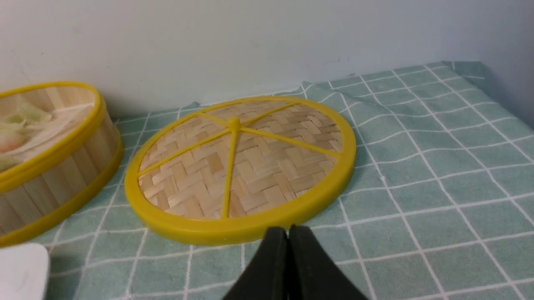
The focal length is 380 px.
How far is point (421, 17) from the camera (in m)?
0.554
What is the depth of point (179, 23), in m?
0.527
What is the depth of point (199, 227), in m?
0.336
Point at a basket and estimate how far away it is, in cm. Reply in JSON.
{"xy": [67, 168], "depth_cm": 39.6}
